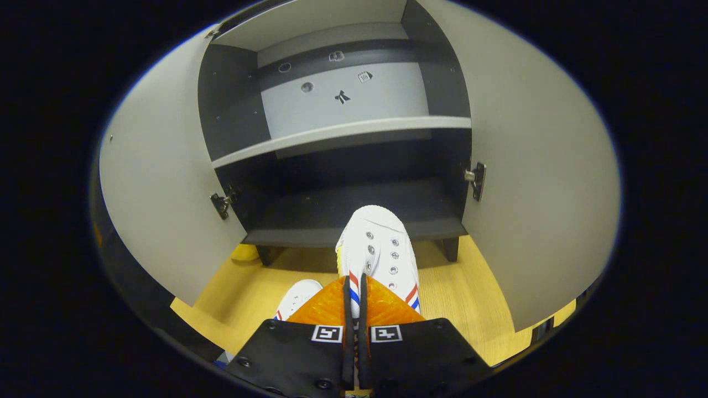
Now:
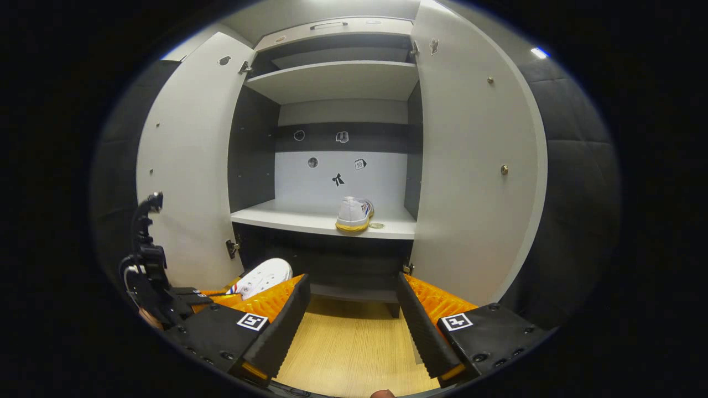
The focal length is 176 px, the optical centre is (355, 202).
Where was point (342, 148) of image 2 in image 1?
[339, 67]
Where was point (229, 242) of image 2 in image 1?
[215, 197]
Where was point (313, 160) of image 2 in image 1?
[307, 85]
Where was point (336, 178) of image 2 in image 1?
[339, 95]
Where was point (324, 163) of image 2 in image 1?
[320, 84]
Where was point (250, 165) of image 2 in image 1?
[231, 105]
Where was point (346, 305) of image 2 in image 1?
hidden
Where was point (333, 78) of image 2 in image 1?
[311, 5]
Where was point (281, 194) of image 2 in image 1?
[276, 129]
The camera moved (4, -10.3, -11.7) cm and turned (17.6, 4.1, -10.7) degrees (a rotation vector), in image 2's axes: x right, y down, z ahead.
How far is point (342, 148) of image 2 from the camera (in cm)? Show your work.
Match in image 1: (339, 67)
Lens distortion: too large to triangulate
Depth by eye ~ 58.1 cm
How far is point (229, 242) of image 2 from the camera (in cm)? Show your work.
Match in image 1: (215, 197)
Lens distortion: too large to triangulate
Depth by eye ~ 36.5 cm
